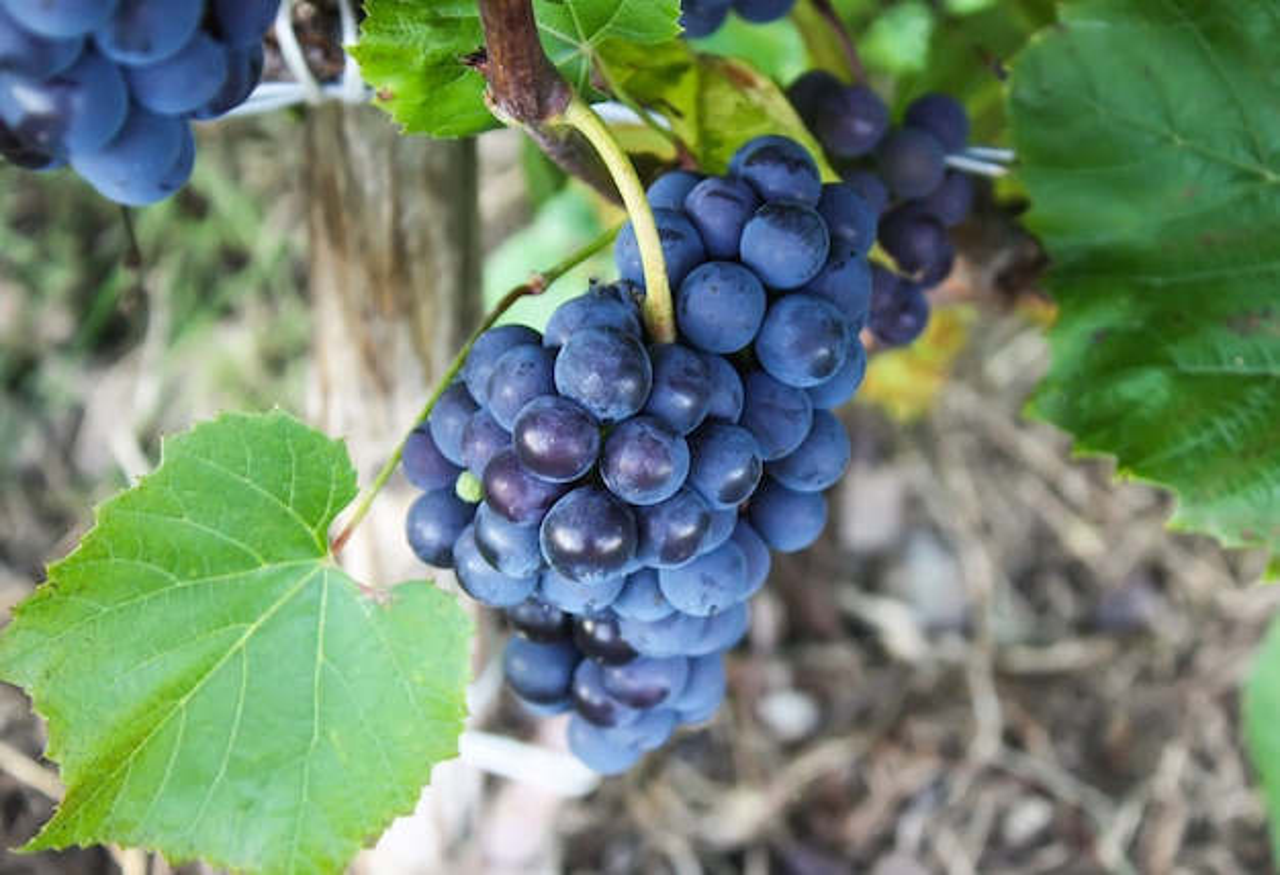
**Question:** Between the grape leaf at (x=706, y=99) and the green stalk at (x=456, y=371), how far is it?
**Answer:** Approximately 78 mm.

**Question:** how wide the blue grape at (x=140, y=160) is?
**Answer:** Approximately 17 mm.

**Question:** How wide do my fingers need to spread to hold the green stalk at (x=456, y=371)?
**Answer:** 2 mm wide.

**Question:** Depth of the green stalk at (x=456, y=371) from the viewer?
**Answer:** I'd say 328 mm.

**Question:** which of the grape leaf at (x=706, y=99) and the blue grape at (x=140, y=160) does the camera see from farther away
**Answer:** That would be the grape leaf.

